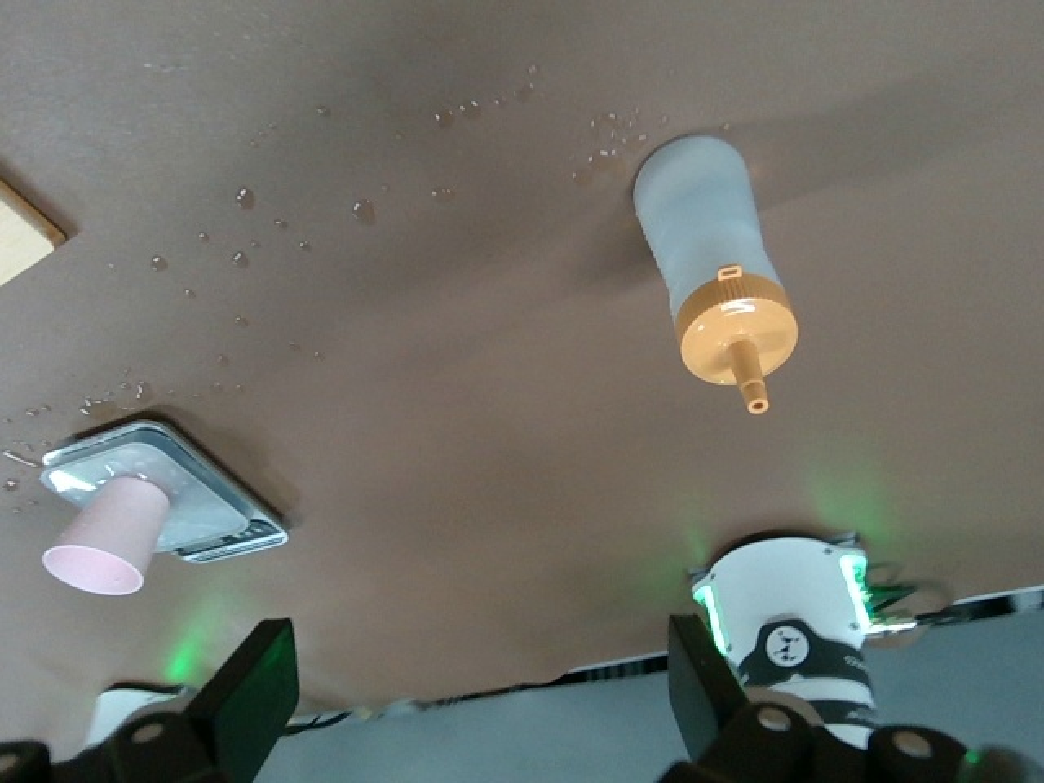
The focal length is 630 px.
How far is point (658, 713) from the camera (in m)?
1.449
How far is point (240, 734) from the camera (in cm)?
11.9
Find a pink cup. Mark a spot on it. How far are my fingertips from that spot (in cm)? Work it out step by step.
Where the fingertips would meet: pixel (484, 623), depth ≈ 16.4 cm
Pink cup: pixel (103, 553), depth ≈ 52.2 cm
Ahead = object depth − fingertip depth = 52.2 − 16.4 = 35.8 cm
Right of the fingertips ≈ -34.2 cm
Down from the fingertips ≈ 7.4 cm
Total distance = √(ahead² + right² + down²) = √(35.8² + (-34.2)² + 7.4²) = 50.1 cm
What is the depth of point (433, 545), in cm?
71.4
